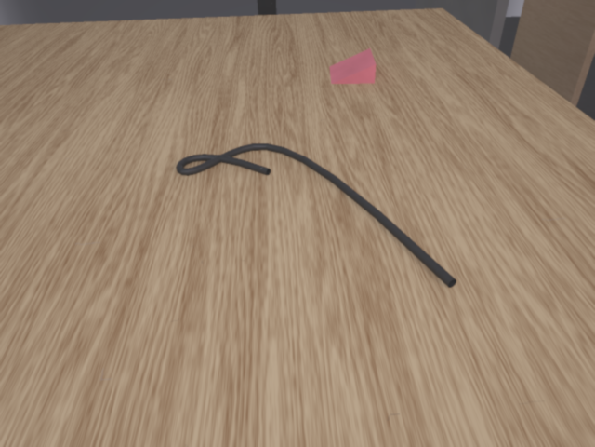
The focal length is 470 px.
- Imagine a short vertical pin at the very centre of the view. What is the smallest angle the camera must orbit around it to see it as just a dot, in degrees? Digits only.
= 54
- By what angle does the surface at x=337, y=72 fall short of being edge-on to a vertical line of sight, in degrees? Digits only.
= 66
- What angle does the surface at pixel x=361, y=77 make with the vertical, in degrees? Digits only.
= 1
